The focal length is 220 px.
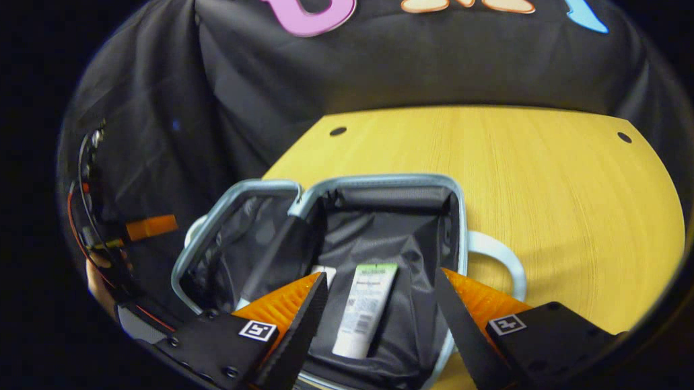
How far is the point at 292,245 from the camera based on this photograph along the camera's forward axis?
28.3 cm

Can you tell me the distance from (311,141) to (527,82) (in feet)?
2.168

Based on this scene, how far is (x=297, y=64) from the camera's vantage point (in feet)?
1.691

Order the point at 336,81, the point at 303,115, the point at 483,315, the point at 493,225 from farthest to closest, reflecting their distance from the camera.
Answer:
the point at 303,115 > the point at 336,81 > the point at 493,225 > the point at 483,315

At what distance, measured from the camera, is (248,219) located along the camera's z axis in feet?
1.223

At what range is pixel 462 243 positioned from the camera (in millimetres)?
196

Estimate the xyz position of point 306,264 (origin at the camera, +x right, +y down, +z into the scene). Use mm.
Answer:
(-60, 113, 291)

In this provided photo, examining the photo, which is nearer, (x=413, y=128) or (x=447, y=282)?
(x=447, y=282)

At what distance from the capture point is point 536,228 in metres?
0.216

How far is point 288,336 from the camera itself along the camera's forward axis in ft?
0.239

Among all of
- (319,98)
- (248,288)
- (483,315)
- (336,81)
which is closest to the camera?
(483,315)

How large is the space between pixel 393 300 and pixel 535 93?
65.8 cm

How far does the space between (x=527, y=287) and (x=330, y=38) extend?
0.712m

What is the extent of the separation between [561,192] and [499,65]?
1.296 feet

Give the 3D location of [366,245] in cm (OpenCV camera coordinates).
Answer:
(2.7, 8.5, 31.0)

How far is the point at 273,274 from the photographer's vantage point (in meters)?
0.250

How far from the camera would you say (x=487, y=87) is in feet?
1.342

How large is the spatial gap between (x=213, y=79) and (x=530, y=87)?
1010 millimetres

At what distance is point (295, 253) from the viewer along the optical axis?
28.3 centimetres

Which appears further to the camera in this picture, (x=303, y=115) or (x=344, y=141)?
(x=303, y=115)

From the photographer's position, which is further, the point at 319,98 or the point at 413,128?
the point at 319,98

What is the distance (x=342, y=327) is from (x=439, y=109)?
610mm

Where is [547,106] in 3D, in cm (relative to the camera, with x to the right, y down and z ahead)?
(56.6, -28.5, 35.8)
